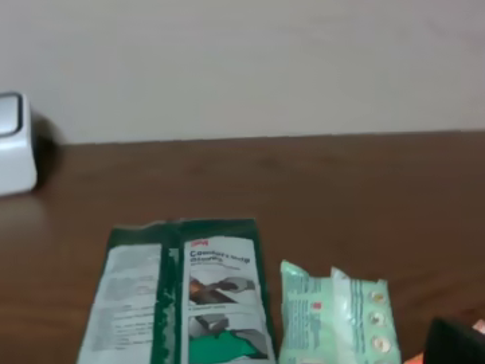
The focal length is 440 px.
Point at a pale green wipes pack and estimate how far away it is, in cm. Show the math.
Position in the image: (337, 351)
Edges: (281, 352), (399, 352)
Span in the image = 399 - 281 = 118 px
True span: about 7.6 cm
Depth = focal length * true span / span in the image = 440 * 7.6 / 118 = 28.3 cm
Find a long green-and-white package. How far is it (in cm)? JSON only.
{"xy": [178, 329], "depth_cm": 29.7}
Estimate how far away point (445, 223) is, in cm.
42.7
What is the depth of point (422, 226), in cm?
42.4
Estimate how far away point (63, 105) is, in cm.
59.1
